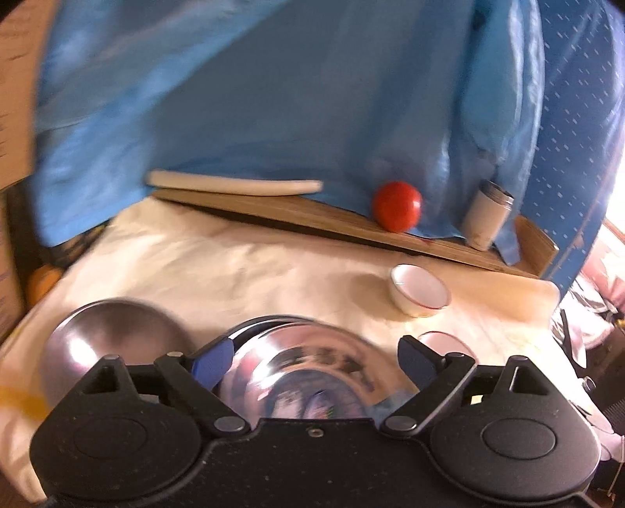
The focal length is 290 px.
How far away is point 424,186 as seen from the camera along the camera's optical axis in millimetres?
409

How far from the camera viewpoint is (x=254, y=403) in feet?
0.657

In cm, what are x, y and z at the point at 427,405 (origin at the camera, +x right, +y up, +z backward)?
(2.9, -3.5, -6.6)

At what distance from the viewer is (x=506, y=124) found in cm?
24.6

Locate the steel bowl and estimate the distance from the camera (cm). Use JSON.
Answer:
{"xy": [113, 340], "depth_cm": 17.6}

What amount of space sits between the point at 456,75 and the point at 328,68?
164 millimetres

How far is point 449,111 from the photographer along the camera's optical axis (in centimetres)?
31.3

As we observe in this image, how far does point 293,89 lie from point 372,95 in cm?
10.6

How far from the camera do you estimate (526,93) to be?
0.975 feet

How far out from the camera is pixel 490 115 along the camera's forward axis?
10.01 inches

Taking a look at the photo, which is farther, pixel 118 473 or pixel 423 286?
pixel 423 286

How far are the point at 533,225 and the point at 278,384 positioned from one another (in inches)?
22.39

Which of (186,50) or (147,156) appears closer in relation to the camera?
(186,50)

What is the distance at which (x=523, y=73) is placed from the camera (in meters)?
0.274

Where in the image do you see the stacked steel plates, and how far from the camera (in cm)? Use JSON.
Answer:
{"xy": [301, 375], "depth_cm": 22.9}

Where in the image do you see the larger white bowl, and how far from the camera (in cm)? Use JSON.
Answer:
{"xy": [441, 340], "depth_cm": 29.6}

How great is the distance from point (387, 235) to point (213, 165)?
0.254 meters

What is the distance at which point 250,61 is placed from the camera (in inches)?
10.88

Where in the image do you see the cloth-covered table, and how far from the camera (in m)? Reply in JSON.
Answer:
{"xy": [234, 266], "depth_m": 0.349}

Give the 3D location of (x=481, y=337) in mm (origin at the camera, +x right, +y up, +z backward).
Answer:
(239, -99, -365)

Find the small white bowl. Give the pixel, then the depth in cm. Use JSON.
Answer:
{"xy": [420, 289], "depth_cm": 38.9}

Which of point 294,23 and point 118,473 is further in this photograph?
point 294,23
